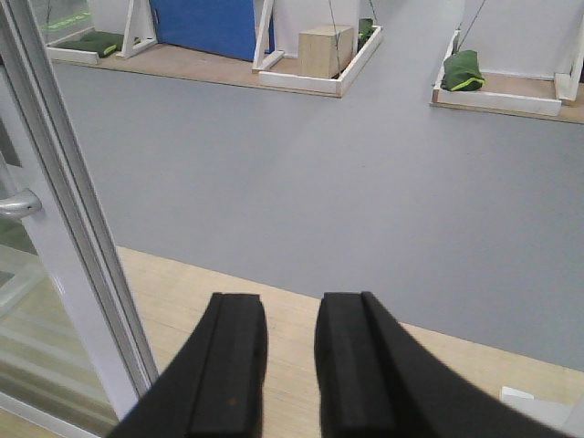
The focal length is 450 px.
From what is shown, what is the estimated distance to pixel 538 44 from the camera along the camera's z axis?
270.7 centimetres

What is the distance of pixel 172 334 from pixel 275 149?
1157 millimetres

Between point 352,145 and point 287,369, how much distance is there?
1308mm

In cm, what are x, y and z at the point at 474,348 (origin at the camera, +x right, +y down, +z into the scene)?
(50.7, 38.6, 123.0)

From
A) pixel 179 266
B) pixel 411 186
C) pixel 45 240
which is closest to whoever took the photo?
pixel 45 240

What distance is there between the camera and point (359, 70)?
3.077 m

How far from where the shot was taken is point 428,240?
1.620 meters

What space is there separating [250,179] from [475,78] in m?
1.398

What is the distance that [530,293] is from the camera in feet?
4.612

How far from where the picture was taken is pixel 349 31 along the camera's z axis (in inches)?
115.68

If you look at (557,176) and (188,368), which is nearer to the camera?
(188,368)

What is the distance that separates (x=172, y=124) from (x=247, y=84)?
0.659 meters

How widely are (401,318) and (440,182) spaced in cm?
79.3

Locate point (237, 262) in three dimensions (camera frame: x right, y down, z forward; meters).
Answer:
(-0.174, 0.194, 1.555)

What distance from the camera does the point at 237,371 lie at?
0.289ft

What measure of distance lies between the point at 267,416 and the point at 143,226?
937 mm

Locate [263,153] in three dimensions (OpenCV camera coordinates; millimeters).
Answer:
(-121, -257, 2190)

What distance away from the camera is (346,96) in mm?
2751

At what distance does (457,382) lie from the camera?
0.259 ft

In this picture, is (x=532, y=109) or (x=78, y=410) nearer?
(x=78, y=410)

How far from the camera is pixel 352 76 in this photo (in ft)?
9.581

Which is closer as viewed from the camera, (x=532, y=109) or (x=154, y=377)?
(x=154, y=377)

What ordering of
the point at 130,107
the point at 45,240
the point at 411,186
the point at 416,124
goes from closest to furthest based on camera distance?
the point at 45,240, the point at 411,186, the point at 416,124, the point at 130,107
